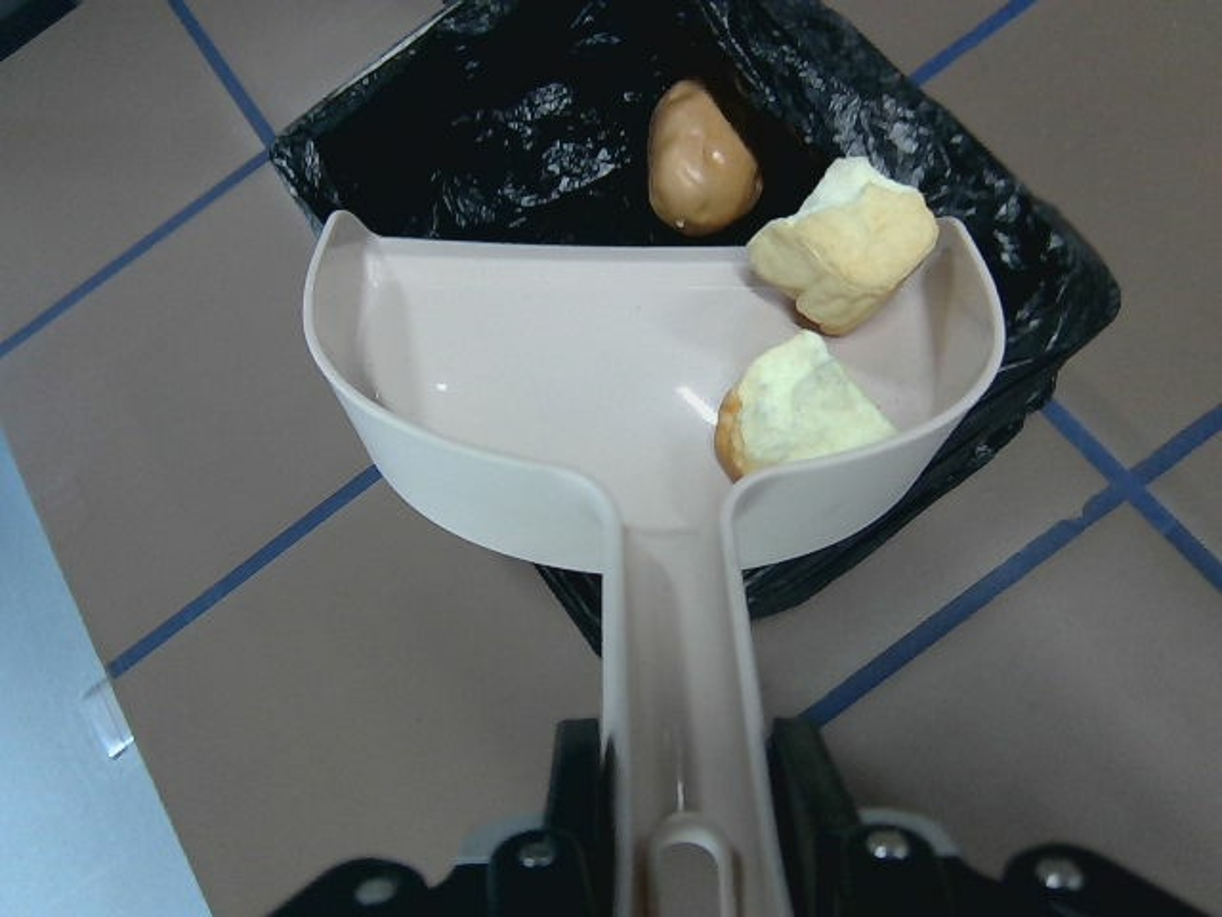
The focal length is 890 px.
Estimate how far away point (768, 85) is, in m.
0.40
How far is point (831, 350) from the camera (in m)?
0.29
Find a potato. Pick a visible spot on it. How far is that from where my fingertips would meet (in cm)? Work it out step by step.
Where the fingertips would meet: at (684, 779), depth: about 16.0 cm
Potato: at (707, 182), depth: about 43.8 cm
Forward = object depth - fingertip depth = 43.8 - 16.0 = 27.8 cm
Right of the fingertips: about 3.3 cm
Down from the fingertips: about -19.6 cm
Straight-line distance = sqrt(forward^2 + right^2 + down^2) = sqrt(27.8^2 + 3.3^2 + (-19.6)^2) = 34.2 cm
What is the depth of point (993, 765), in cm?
41.3
